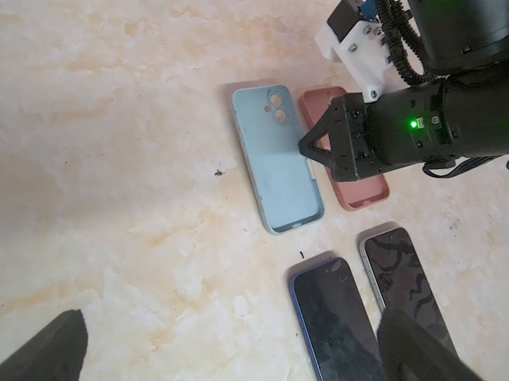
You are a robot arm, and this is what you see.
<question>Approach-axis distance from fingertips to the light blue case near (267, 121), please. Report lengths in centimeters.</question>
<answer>Approx. 27.6 centimeters.</answer>
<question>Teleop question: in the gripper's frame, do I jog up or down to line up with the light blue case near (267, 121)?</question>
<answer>Down.</answer>
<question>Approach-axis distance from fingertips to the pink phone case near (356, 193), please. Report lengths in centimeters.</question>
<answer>Approx. 24.5 centimeters.</answer>
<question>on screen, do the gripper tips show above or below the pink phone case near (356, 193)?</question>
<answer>Below.</answer>
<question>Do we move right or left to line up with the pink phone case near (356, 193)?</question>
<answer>Right.</answer>
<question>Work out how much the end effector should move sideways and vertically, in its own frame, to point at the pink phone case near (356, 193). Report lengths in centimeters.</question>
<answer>15.1 centimeters right, 11.7 centimeters down.</answer>
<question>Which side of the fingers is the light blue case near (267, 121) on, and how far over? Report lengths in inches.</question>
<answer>1.8 inches right.</answer>
